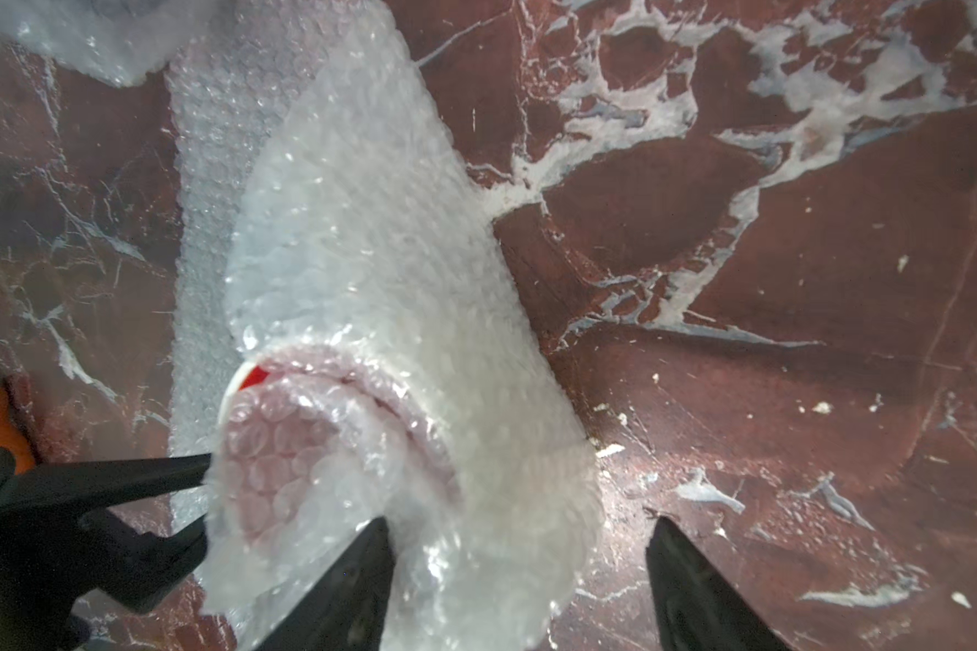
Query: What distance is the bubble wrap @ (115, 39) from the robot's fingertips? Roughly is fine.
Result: 24 cm
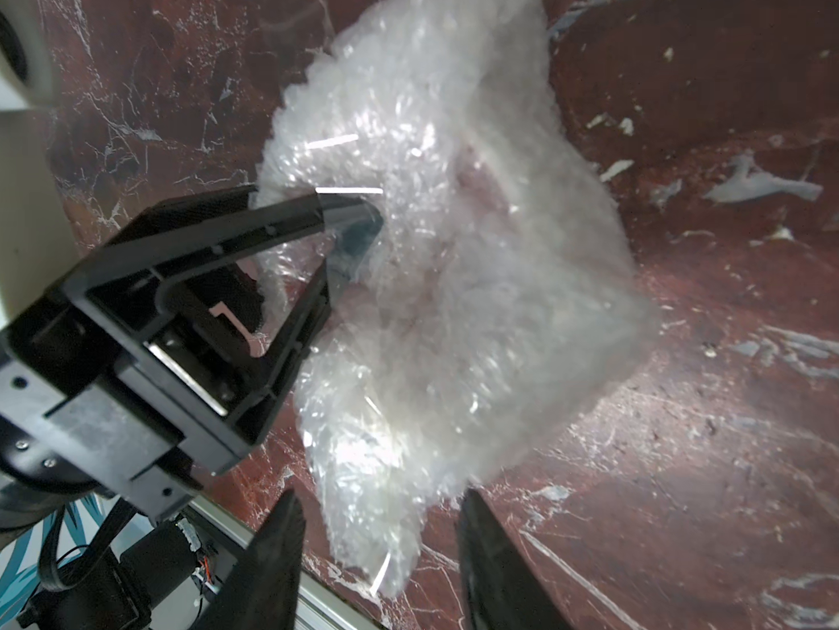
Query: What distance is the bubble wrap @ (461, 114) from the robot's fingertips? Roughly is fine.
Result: 9 cm
